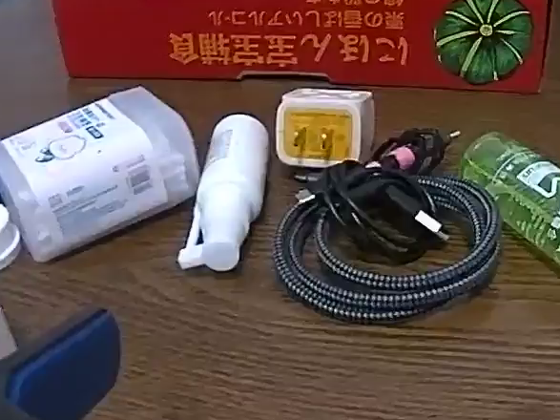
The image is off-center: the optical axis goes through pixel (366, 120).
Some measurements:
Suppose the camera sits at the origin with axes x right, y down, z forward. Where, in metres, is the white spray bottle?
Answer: -0.051, 0.017, 0.292
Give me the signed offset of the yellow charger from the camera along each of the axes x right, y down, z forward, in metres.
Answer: -0.015, -0.011, 0.323
